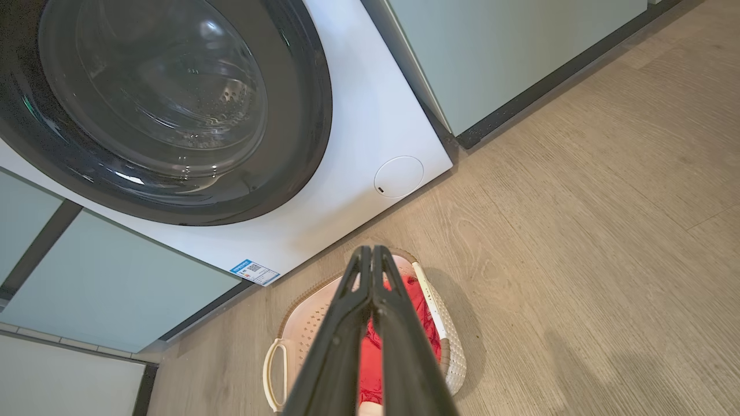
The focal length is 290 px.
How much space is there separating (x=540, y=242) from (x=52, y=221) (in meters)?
0.914

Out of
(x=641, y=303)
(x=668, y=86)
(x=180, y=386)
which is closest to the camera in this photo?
(x=641, y=303)

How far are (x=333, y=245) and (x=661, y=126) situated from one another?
713 mm

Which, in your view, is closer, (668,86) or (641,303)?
(641,303)

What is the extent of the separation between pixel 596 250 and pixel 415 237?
12.62 inches

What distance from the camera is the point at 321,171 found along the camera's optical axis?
573mm

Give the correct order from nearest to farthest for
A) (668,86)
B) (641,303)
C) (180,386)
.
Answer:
1. (641,303)
2. (668,86)
3. (180,386)

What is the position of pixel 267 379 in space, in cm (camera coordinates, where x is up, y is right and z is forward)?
(-27.2, -15.7, 44.3)

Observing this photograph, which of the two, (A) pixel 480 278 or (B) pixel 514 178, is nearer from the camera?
(A) pixel 480 278

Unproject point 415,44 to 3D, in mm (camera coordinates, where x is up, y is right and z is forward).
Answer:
(268, 80, 468)

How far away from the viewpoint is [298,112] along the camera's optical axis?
0.449 m

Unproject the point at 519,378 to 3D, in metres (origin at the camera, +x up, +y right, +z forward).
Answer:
(-0.245, 0.217, 0.398)

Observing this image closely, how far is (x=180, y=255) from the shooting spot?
0.670 metres

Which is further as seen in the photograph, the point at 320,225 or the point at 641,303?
the point at 320,225

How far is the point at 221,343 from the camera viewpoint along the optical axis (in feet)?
2.770

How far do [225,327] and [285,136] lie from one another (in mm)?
705

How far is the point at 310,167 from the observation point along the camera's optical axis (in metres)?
0.517

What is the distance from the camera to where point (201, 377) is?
0.820m

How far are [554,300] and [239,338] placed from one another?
0.790m

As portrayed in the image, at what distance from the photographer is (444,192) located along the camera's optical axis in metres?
0.658

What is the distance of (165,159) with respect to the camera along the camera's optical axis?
50.8 cm

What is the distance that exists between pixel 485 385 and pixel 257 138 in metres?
0.539

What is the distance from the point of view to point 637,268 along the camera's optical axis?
1.267 feet
